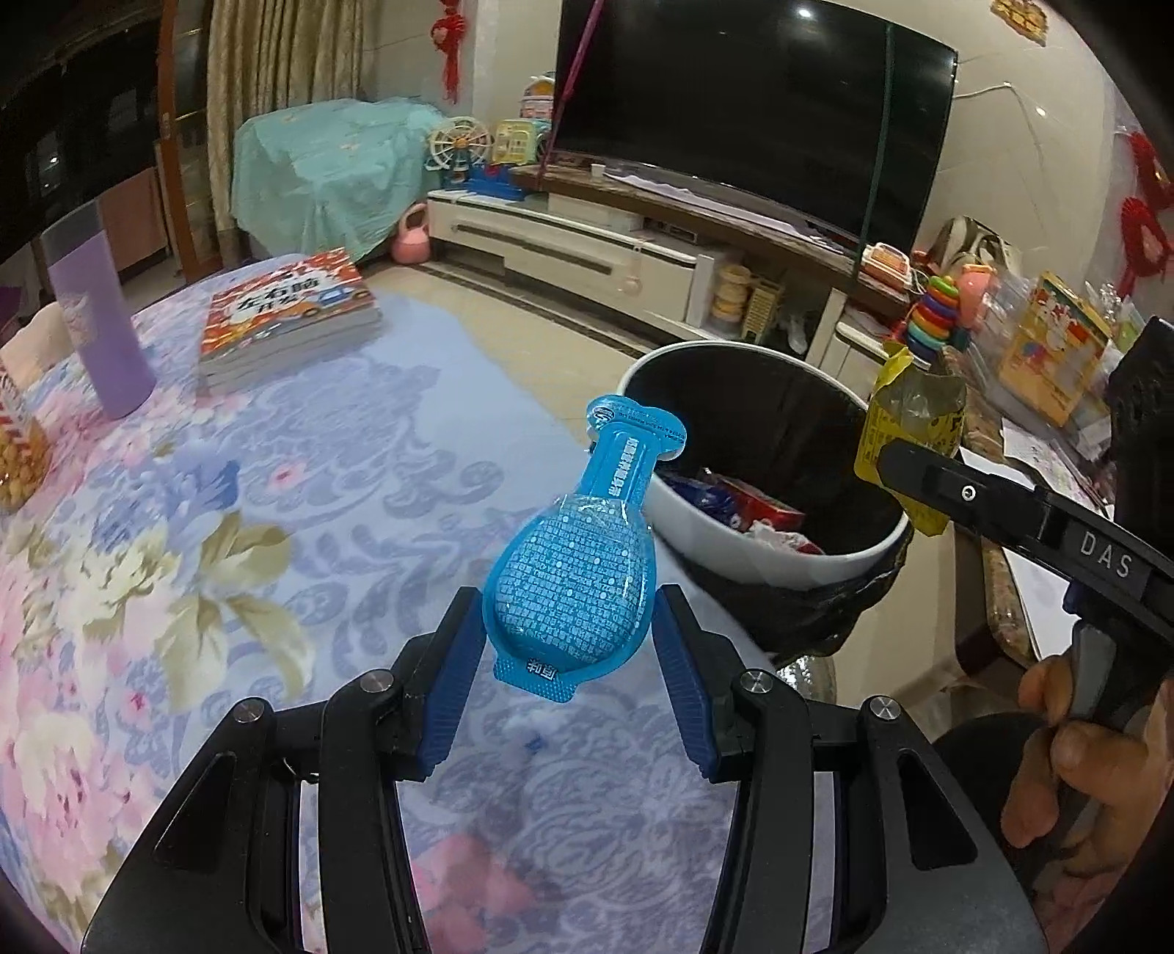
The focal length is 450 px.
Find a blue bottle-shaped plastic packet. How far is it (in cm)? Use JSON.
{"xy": [572, 584], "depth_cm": 11.1}
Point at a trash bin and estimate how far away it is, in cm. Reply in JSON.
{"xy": [768, 422], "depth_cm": 33.8}
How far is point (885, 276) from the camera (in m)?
0.793
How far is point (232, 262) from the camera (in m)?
1.701
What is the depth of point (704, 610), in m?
0.191
